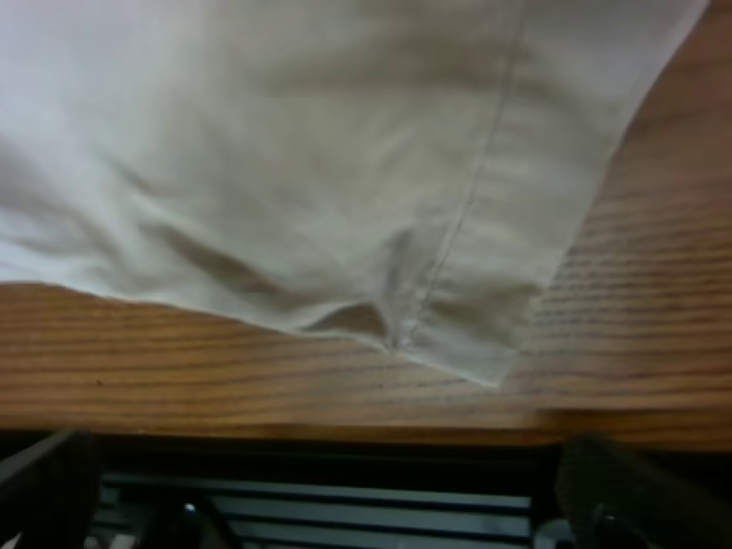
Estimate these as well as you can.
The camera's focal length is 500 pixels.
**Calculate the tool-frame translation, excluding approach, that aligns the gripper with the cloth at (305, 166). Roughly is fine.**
left: 1 centimeter; up: 4 centimeters

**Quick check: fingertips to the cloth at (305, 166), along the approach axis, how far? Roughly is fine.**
roughly 6 centimeters

